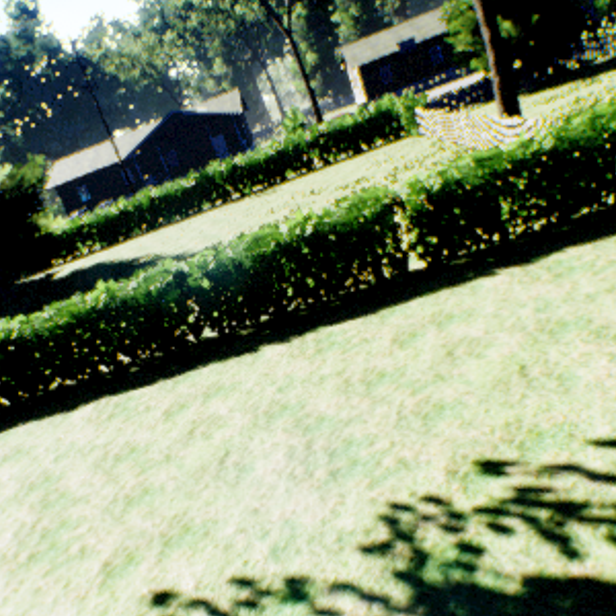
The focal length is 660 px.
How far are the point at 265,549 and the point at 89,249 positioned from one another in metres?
34.8

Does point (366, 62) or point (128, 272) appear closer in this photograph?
point (128, 272)

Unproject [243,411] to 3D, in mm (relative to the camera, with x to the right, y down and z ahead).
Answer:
(-1044, 1631, 10011)

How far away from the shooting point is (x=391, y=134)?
37370 millimetres

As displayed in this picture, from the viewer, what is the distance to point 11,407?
14.2 m

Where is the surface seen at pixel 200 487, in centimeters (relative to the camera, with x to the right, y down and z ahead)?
(-142, 233, 821)

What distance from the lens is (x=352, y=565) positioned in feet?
19.7

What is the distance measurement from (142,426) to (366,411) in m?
4.11

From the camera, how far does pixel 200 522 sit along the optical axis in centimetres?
745

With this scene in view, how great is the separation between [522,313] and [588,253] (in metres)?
2.28

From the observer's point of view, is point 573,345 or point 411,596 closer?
point 411,596

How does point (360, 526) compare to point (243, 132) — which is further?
point (243, 132)

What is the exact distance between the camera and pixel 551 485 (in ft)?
20.7

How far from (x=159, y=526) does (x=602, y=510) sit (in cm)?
475

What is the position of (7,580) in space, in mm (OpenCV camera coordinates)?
(-3717, 3360, 7505)

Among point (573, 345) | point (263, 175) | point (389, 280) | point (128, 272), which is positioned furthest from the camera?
point (263, 175)

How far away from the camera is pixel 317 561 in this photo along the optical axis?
20.4 ft

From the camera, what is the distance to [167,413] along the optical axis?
10916 mm

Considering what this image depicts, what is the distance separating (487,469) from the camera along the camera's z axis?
22.4ft

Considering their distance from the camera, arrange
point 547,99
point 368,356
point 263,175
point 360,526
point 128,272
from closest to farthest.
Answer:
point 360,526
point 368,356
point 128,272
point 547,99
point 263,175

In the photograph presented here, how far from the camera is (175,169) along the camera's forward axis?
66591 millimetres

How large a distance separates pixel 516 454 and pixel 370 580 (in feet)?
6.98

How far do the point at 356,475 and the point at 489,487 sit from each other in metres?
1.52
